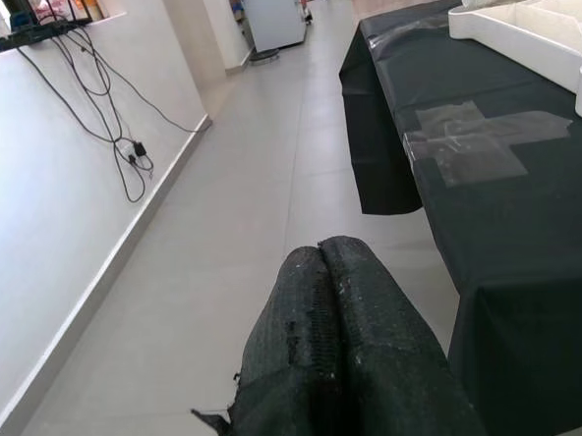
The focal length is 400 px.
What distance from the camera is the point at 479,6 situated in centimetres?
53.8

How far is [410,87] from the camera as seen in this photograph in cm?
46.5

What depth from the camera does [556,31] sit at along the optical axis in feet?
1.44

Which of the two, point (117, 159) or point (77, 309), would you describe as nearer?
point (77, 309)

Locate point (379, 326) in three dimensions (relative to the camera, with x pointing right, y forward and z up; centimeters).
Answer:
(1.5, 6.5, -1.8)

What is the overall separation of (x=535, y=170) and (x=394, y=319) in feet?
0.88

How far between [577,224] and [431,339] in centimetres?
21.6

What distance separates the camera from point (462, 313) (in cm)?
21.4

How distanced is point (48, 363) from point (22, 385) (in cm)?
8.3

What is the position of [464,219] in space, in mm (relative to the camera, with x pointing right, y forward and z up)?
(112, 254, -1)

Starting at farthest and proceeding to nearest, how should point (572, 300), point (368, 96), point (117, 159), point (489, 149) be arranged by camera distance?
point (117, 159), point (368, 96), point (489, 149), point (572, 300)

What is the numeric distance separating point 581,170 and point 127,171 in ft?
5.43

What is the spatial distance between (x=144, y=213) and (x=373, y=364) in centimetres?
179.2

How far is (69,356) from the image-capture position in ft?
4.08

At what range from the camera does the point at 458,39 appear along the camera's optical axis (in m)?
0.57

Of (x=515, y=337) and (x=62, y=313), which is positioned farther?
(x=62, y=313)

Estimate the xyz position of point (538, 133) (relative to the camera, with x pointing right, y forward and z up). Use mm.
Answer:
(201, 316, 69)

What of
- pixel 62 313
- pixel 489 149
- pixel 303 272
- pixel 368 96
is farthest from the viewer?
pixel 62 313

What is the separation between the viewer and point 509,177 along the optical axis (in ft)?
0.92

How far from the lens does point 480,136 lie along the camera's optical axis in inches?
13.20

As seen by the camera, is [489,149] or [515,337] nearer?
[515,337]

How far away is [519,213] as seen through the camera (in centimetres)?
24.5

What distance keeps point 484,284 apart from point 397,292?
0.16m
